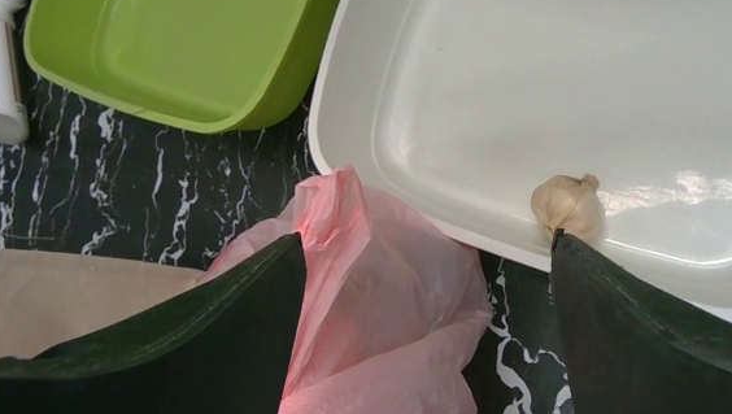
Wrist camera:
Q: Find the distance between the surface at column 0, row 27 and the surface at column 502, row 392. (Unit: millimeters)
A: 758 millimeters
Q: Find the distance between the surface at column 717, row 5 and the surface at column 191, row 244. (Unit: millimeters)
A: 506 millimeters
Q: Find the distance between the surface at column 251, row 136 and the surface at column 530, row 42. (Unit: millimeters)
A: 282 millimeters
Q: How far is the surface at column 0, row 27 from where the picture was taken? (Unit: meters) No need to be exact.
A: 0.76 meters
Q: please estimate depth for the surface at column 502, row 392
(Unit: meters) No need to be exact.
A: 0.41 meters
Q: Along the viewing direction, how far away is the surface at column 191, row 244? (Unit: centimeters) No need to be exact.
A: 58 centimeters
